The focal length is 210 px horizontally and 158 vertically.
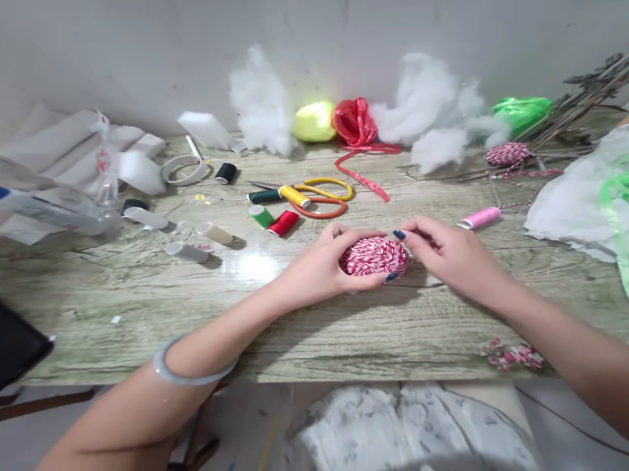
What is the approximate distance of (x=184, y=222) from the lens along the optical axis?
0.371 meters

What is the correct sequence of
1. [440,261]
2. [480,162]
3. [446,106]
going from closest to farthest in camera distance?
[440,261] < [446,106] < [480,162]

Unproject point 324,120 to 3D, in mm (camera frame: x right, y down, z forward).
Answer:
(21, -288, 386)

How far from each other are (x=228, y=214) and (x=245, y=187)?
78mm

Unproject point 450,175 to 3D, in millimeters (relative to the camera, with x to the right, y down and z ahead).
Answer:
(241, -140, 333)

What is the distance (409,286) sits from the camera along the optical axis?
249mm

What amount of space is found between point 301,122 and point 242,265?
1.201 feet

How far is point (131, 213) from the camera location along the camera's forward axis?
0.328 m

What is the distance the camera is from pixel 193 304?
0.290 m

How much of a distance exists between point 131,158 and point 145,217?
167mm

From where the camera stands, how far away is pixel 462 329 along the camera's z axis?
0.213 m

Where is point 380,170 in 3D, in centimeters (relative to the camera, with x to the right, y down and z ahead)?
(12.3, -16.0, 36.5)

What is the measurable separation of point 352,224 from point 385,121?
10.82 inches

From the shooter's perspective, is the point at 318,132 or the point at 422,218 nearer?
the point at 422,218

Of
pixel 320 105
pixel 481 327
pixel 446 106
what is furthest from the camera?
pixel 320 105

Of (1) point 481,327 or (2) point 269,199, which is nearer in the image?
(1) point 481,327

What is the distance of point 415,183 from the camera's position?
0.337m

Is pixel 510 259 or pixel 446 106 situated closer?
pixel 510 259

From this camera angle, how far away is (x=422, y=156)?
31.2cm

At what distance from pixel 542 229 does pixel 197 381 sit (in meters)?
0.447

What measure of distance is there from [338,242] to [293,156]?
0.988ft

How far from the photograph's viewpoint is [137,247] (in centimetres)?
36.0

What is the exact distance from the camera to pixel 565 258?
0.229 m
